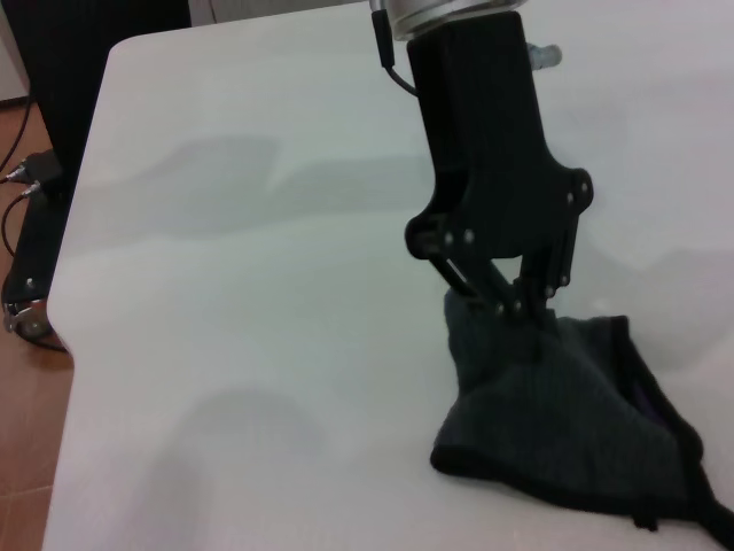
[INFO] nearest pick (point [41, 305], point [540, 484]): point [540, 484]
[INFO] nearest pick (point [24, 279], point [489, 475]): point [489, 475]
[INFO] nearest pick (point [634, 370], point [372, 40]): point [634, 370]
[INFO] depth reading for point [544, 333]: 0.34 m
[INFO] dist point [634, 370] to point [489, 475]: 0.10 m
